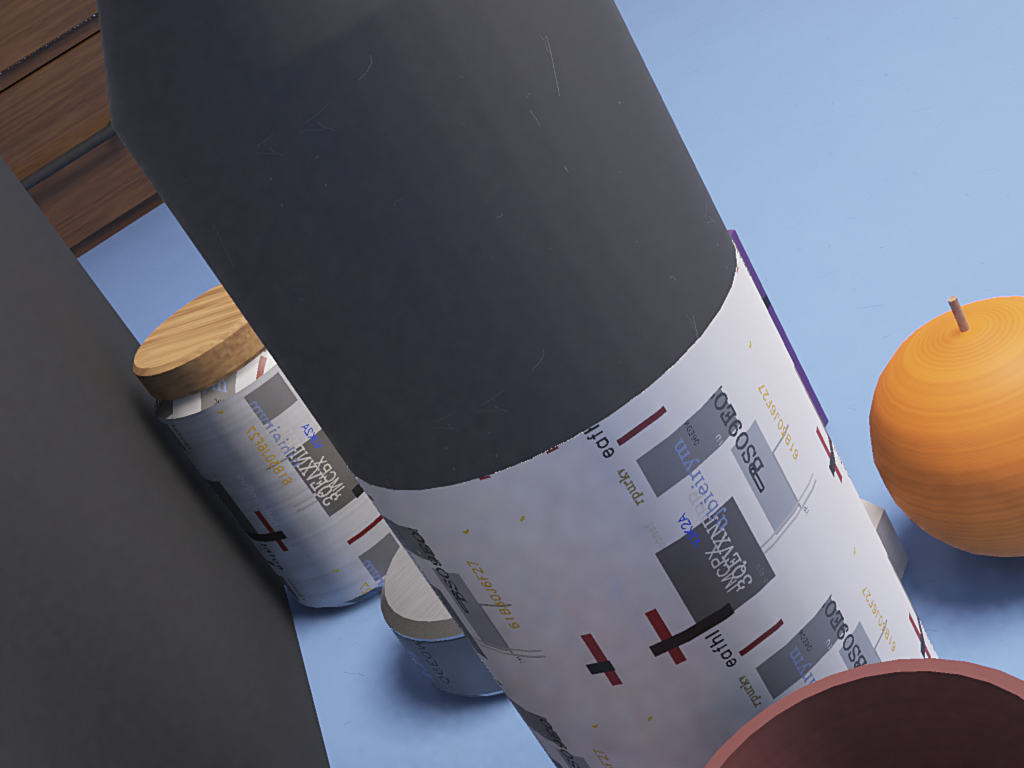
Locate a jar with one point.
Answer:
(264,453)

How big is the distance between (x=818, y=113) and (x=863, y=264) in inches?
7.10

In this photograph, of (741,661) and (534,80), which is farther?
(741,661)

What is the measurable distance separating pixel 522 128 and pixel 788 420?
0.269ft

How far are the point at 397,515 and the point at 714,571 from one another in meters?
0.060

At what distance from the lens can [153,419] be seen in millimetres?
534

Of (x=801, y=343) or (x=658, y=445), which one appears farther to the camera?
(x=801, y=343)

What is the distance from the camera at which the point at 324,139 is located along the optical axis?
20.7 centimetres

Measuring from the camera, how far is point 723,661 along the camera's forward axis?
25.6 cm

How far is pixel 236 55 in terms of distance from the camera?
0.203 m

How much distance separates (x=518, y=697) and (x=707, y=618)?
0.049m

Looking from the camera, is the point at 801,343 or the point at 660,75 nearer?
the point at 801,343

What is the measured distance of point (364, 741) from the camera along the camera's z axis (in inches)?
18.24

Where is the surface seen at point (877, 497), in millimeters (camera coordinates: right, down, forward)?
(116, 36, 434)

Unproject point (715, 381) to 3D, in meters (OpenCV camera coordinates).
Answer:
(0.036, 0.000, 0.242)

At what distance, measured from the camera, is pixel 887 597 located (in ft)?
0.923

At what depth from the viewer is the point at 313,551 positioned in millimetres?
522

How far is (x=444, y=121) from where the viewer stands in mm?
208
